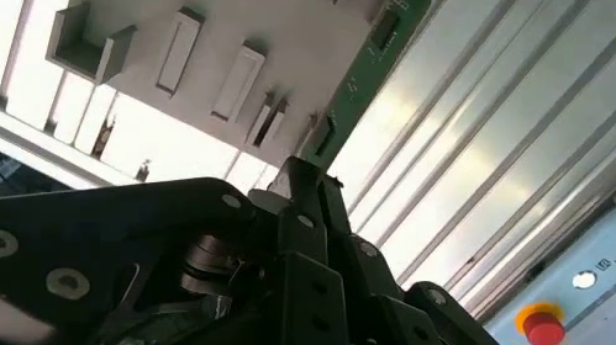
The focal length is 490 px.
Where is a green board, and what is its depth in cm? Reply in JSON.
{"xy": [407, 5], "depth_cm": 15.8}
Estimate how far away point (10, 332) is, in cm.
7.0
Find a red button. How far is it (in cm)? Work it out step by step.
Pixel: (545, 332)
Endpoints: (527, 336), (559, 323)
Size in pixels = √((559 − 527)² + (336 − 323)²) = 35 px
Actual size ≈ 2.6 cm
Depth = focal length × actual size / size in pixels = 490 × 2.6 / 35 = 36.4 cm
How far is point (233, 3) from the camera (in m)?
0.319
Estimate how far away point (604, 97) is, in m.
0.339
